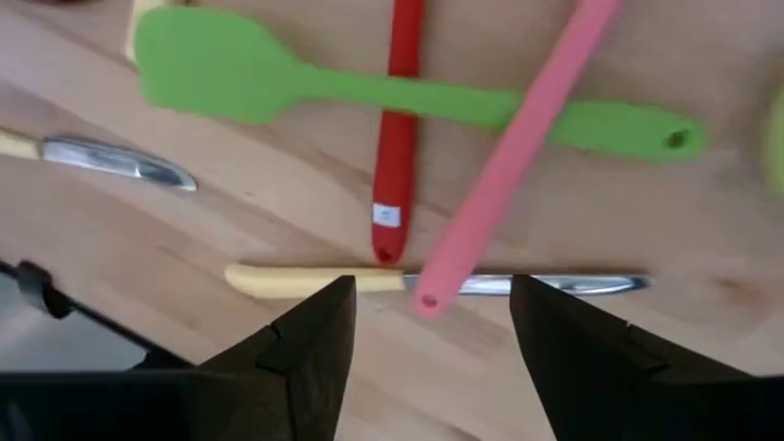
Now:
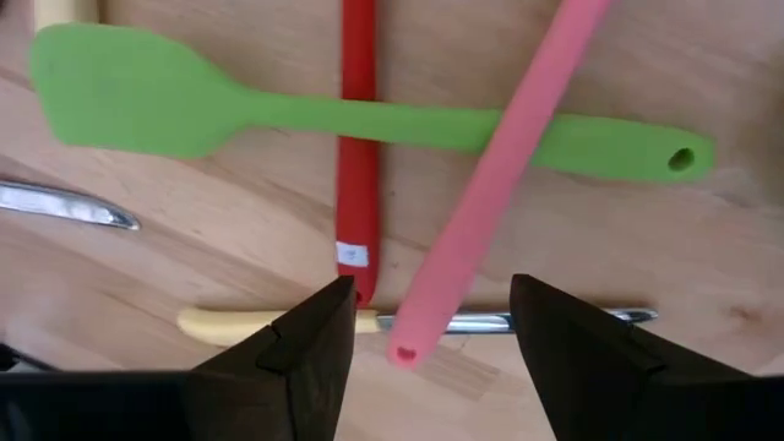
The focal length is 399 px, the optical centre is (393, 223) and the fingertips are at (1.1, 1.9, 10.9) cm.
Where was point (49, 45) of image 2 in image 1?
[152, 25]
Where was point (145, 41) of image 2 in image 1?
[228, 21]
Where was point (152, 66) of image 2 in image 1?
[233, 43]
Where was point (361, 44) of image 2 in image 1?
[409, 28]
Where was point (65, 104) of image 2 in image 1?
[159, 74]
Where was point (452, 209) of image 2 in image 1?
[474, 181]
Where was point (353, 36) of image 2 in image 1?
[403, 20]
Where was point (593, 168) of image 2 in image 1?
[600, 144]
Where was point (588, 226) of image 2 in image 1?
[594, 197]
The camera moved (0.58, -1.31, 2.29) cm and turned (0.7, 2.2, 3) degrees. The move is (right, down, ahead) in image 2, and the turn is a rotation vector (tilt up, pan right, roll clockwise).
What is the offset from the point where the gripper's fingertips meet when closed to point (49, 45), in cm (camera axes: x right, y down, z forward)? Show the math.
Same point in image 1: (152, 25)
Lens distortion: small
Without the rotation = (152, 25) rotated by (-0.7, -2.2, -3) degrees = (122, 40)
Parallax in x = 122 - 49 = 73 px
Pixels from centre = 122 - 393 = -271 px
Depth = (focal length × move right - pixels from centre × move ahead) / parallax = (399 × 0.58 - (-271) × 2.29) / 73 = (231.42 - (-620.59)) / 73 = 852.01 / 73 = 11.7 cm
Right of the camera = (x - centre x) × depth / focal length = (49 - 393) × 11.7 / 399 = -10.1 cm
Down from the camera = (y - centre y) × depth / focal length = (45 - 223) × 11.7 / 399 = -5.2 cm
From the fingertips = (right, down, depth) - fingertips = (-10.1, -5.2, 11.7) - (1.1, 1.9, 10.9) = (-11.2, -7.1, 0.8) cm
If I closed now, would that point be between the fingertips? no
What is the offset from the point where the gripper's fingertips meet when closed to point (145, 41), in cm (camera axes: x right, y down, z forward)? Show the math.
Same point in image 1: (228, 21)
Lens distortion: small
Without the rotation = (228, 21) rotated by (-0.7, -2.2, -3) degrees = (200, 33)
Parallax in x = 200 - 145 = 55 px
Pixels from centre = 200 - 393 = -193 px
Depth = (focal length × move right - pixels from centre × move ahead) / parallax = (399 × 0.58 - (-193) × 2.29) / 55 = (231.42 - (-441.97)) / 55 = 673.39 / 55 = 12.2 cm
Right of the camera ≈ -7.7 cm
Down from the camera ≈ -5.7 cm
From the fingertips = (right, down, depth) - fingertips = (-7.7, -5.7, 12.2) - (1.1, 1.9, 10.9) = (-8.8, -7.6, 1.3) cm
If I closed now, would that point be between the fingertips? no
